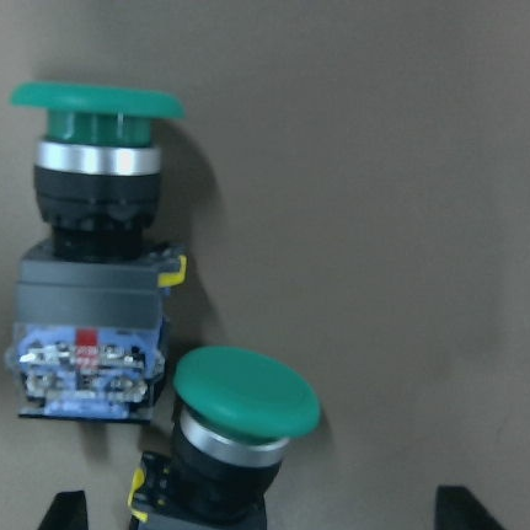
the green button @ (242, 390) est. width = 38 millimetres.
